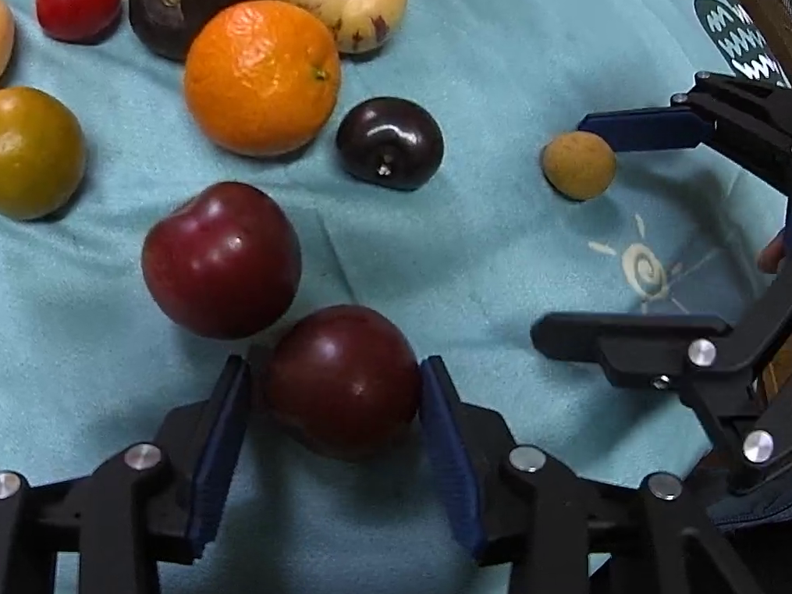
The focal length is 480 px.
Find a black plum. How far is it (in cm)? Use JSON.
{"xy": [388, 139], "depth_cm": 13.7}
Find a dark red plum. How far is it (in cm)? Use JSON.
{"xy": [342, 378], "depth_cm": 10.5}
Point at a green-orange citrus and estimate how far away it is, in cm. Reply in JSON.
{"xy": [21, 151], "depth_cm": 10.8}
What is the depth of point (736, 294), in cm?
15.7
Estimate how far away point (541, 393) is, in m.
0.14
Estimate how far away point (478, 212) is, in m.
0.16
